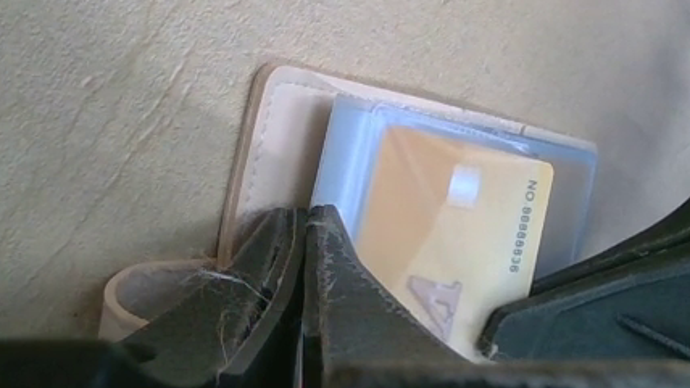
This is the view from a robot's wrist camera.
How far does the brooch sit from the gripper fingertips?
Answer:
No brooch in view, so I can't say.
Determine if the end effector, advanced 1.3 inches along its pointing direction, would still be short of the tan credit card located at (460,219). True or false?
Answer:
false
